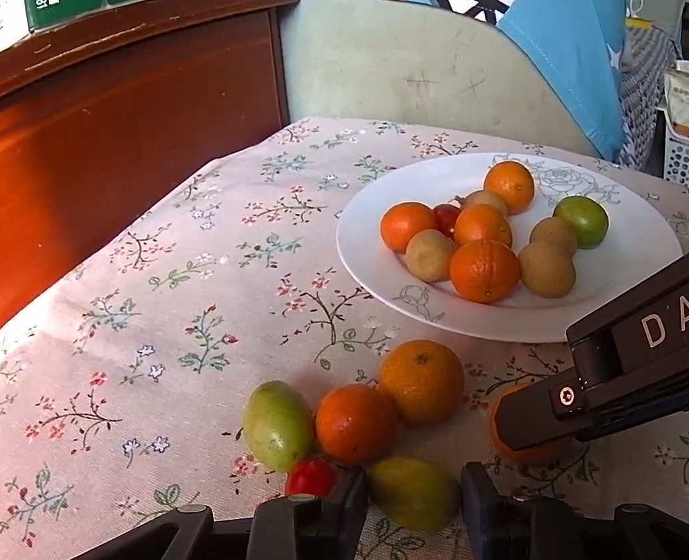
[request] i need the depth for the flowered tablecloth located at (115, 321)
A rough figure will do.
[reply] 0.28 m.
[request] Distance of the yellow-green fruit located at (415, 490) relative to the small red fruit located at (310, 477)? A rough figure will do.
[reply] 0.04 m.
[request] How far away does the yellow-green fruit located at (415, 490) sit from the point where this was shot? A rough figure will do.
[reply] 0.13 m.
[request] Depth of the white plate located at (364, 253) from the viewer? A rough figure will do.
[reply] 0.27 m.
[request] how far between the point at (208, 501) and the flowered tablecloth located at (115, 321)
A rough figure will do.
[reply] 0.15 m.
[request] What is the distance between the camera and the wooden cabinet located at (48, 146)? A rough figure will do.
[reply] 0.30 m.
